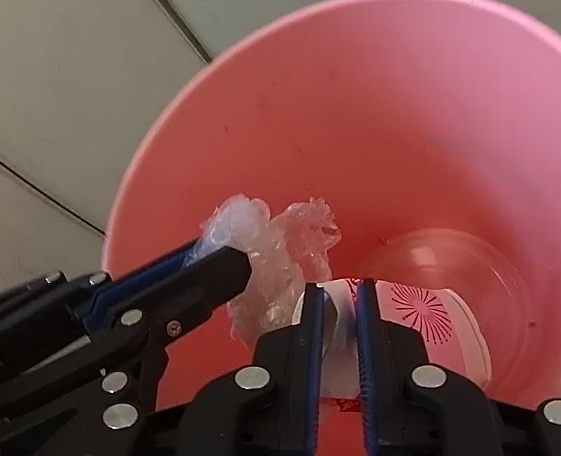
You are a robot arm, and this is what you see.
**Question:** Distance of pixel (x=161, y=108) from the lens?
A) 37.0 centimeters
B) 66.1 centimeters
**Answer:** B) 66.1 centimeters

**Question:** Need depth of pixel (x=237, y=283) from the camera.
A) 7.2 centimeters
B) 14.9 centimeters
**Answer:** B) 14.9 centimeters

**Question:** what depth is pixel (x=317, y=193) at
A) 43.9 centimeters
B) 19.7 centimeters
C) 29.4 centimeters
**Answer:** C) 29.4 centimeters

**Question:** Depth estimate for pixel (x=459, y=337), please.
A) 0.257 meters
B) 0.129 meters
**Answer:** B) 0.129 meters

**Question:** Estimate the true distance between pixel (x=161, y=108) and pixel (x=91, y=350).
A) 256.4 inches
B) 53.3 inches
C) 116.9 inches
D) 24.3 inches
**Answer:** D) 24.3 inches

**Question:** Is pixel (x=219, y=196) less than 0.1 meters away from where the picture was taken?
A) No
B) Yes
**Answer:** A) No

